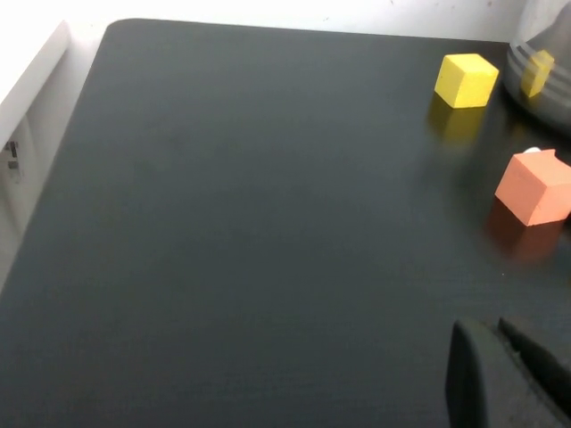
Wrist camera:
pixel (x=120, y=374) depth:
10.0 in.
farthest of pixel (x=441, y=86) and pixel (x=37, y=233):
Pixel (x=441, y=86).
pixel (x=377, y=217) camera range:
14.3 in.
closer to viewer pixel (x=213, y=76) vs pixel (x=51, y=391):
Pixel (x=51, y=391).
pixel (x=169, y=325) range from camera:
11.0 in.
